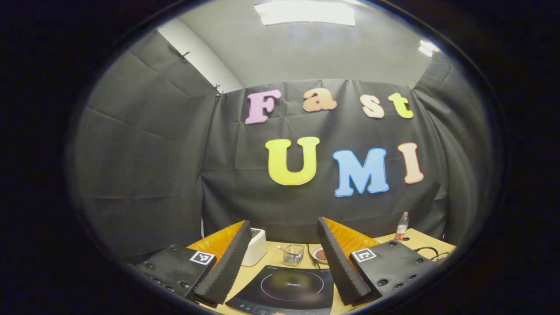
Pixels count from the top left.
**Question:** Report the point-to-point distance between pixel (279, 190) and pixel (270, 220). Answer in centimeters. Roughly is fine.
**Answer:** roughly 23 cm

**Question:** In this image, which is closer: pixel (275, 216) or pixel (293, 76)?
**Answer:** Pixel (275, 216) sits closer.

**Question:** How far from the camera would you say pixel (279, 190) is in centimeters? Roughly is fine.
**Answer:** The camera is 85 cm from pixel (279, 190).

